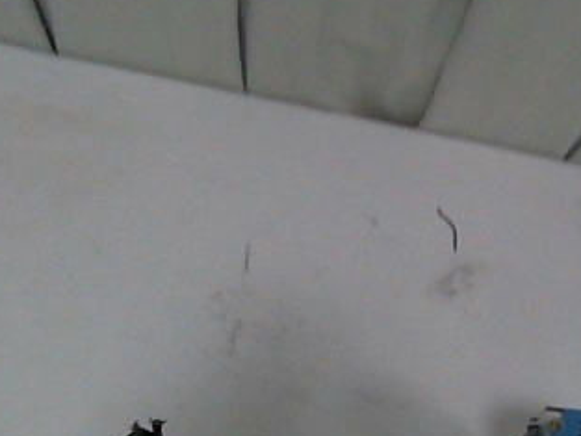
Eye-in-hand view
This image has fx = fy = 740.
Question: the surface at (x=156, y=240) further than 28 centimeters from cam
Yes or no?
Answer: Yes

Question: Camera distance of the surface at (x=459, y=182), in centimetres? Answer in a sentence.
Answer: The camera is separated from the surface at (x=459, y=182) by 47.7 centimeters.

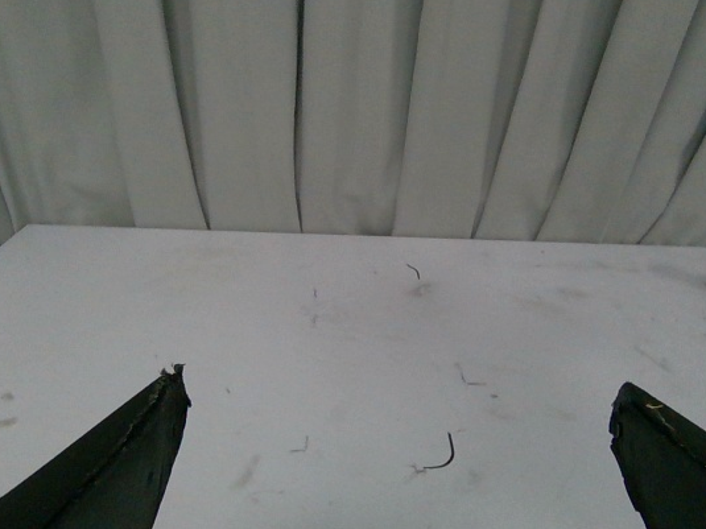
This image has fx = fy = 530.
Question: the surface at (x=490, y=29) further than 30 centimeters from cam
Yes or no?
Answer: Yes

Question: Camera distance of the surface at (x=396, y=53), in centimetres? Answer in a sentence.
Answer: The camera is separated from the surface at (x=396, y=53) by 55.9 centimeters.

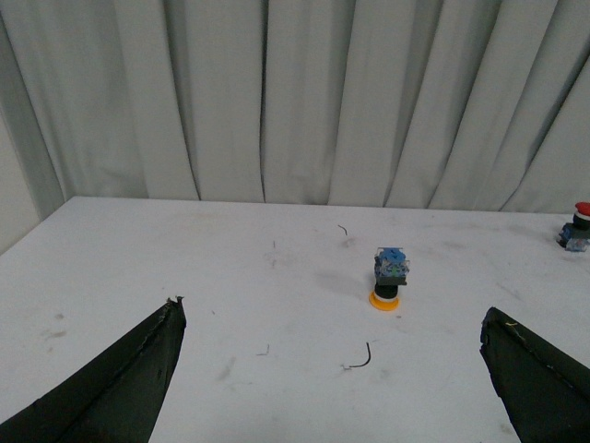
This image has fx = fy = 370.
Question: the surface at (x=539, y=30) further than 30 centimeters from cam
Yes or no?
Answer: Yes

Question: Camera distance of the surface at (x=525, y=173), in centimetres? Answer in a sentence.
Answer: The camera is separated from the surface at (x=525, y=173) by 65.9 centimeters.

